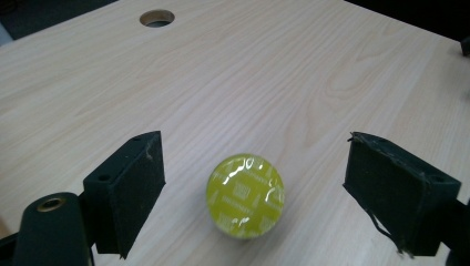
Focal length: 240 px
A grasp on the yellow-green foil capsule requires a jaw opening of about 0.049 metres.
